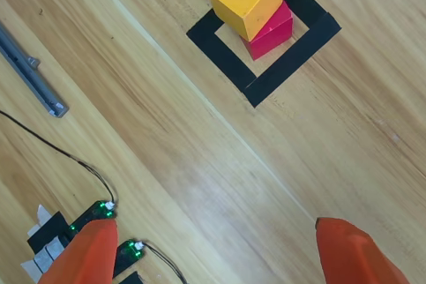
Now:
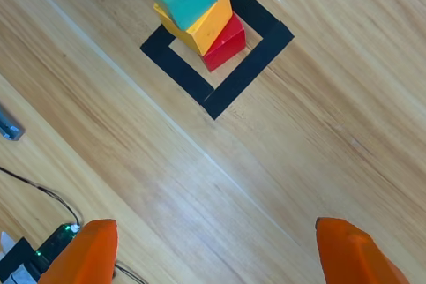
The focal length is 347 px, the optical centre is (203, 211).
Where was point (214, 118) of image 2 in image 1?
[254, 106]
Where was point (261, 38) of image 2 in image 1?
[307, 28]
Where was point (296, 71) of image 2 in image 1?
[341, 62]
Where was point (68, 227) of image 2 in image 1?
[103, 204]
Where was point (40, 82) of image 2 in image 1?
[87, 62]
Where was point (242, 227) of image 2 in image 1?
[274, 216]
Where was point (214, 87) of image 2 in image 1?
[257, 76]
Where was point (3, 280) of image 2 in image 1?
[36, 251]
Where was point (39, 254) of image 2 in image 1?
[73, 228]
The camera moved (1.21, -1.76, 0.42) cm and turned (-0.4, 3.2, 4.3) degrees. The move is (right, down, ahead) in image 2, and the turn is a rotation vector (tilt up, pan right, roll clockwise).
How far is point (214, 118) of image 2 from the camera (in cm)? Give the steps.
Same point in image 1: (254, 106)
Lens distortion: small
Without the rotation = (254, 106) rotated by (0.4, -3.2, -4.3) degrees = (226, 101)
Disparity in y = 101 − 118 = -17 px
Pixels from centre = 101 − 211 = -110 px
Depth = (focal length × move down − pixels from centre × move ahead) ÷ disparity = (347 × (-1.76) − (-110) × 0.42) ÷ (-17) = (-610.72 − (-46.2)) ÷ (-17) = -564.52 ÷ (-17) = 33.2 cm
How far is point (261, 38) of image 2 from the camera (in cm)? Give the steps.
Same point in image 1: (307, 28)
Lens distortion: small
Without the rotation = (307, 28) rotated by (0.4, -3.2, -4.3) degrees = (273, 21)
Disparity in y = 21 − 38 = -17 px
Pixels from centre = 21 − 211 = -190 px
Depth = (focal length × move down − pixels from centre × move ahead) ÷ disparity = (347 × (-1.76) − (-190) × 0.42) ÷ (-17) = (-610.72 − (-79.8)) ÷ (-17) = -530.92 ÷ (-17) = 31.2 cm
